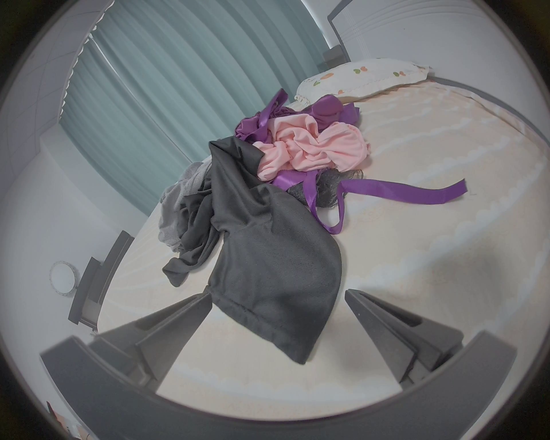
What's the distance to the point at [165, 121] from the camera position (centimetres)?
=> 111 cm
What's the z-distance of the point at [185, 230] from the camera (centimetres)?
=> 26 cm
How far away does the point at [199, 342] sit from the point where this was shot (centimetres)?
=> 14 cm
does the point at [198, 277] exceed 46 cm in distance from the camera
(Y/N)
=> N
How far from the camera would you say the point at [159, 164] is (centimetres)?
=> 147 cm
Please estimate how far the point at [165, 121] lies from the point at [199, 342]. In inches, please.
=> 71 in
